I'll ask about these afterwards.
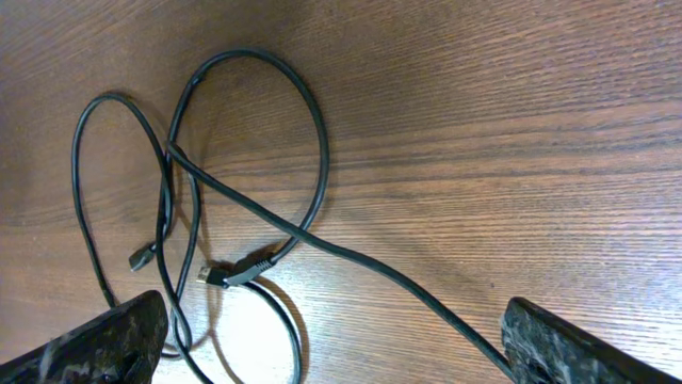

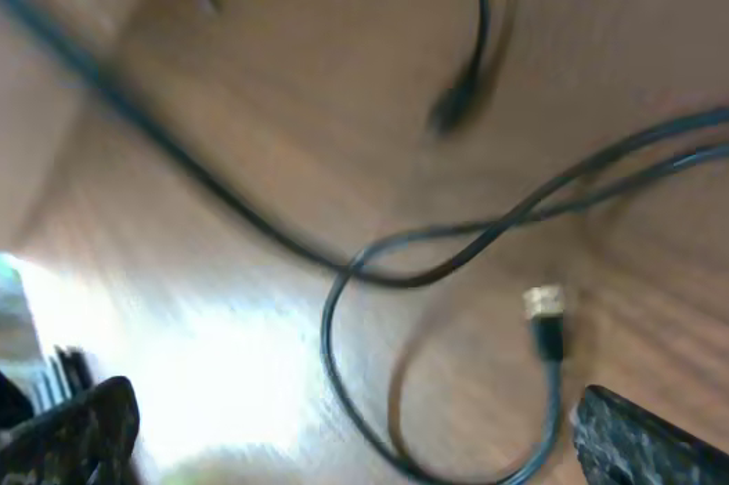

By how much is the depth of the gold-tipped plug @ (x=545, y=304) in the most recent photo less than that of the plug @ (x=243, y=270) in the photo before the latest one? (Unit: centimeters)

4.8

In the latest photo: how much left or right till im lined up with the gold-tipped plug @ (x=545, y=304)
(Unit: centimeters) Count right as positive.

8.7

